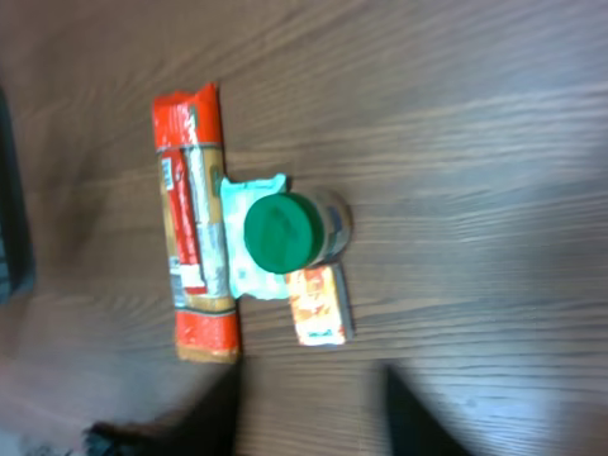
- What's the spatial distance between the pasta package at pixel <185, 112> and the ribbed green cap at pixel <284, 232>?
- about 7.5 in
- how long the pasta package at pixel <185, 112> in real life
- about 11.6 in
- The pasta package at pixel <185, 112> vs the ribbed green cap, which is nearer the lens?
- the ribbed green cap
